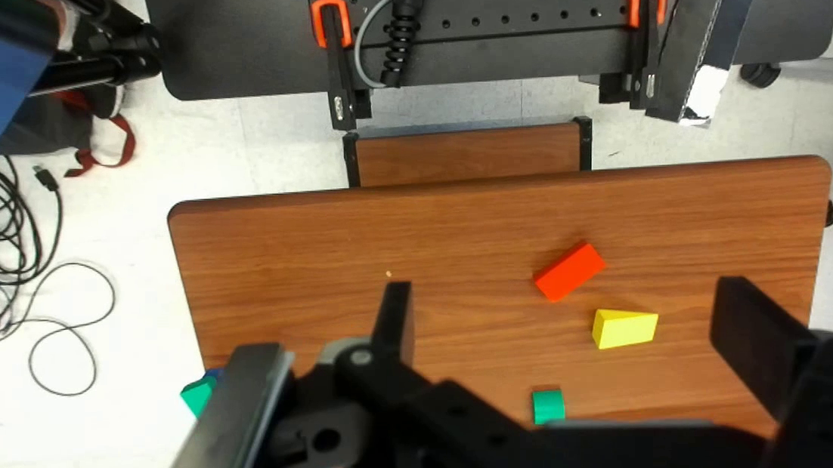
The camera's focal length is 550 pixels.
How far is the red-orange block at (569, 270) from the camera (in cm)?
50.1
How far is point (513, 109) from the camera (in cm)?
122.4
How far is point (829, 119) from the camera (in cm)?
127.7
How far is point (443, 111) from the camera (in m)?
1.220
